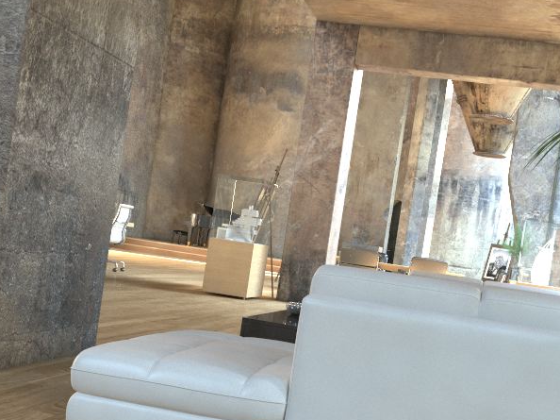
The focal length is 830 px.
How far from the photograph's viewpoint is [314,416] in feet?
7.89

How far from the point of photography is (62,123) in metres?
4.20

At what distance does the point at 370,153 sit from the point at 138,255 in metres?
6.40

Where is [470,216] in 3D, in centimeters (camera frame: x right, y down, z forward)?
(558, 19, 2393)

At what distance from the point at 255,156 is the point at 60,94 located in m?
21.5

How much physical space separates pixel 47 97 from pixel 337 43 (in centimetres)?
779

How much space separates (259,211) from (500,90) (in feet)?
104

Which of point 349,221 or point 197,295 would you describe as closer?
point 197,295

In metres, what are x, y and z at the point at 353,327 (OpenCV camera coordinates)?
(0.21, 0.34, 2.40)

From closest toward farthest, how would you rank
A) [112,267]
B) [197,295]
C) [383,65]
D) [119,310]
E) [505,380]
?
[505,380]
[119,310]
[197,295]
[383,65]
[112,267]

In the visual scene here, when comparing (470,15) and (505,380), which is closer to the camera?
(505,380)

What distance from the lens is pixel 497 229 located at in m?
24.0

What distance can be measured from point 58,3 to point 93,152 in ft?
2.70

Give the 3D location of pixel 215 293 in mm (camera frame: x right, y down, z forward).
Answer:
(-852, 1107, 11045)

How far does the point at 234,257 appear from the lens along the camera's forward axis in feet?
34.7

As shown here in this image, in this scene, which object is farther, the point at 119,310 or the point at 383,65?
the point at 383,65

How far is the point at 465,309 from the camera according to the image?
2445 millimetres

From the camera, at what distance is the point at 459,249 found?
23902 mm

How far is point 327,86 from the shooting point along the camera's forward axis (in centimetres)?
1139

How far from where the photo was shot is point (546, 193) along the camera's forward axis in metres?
16.7

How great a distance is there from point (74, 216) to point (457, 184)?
20.6 m

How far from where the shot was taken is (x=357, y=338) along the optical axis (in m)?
2.39

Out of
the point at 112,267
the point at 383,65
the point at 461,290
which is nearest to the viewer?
the point at 461,290
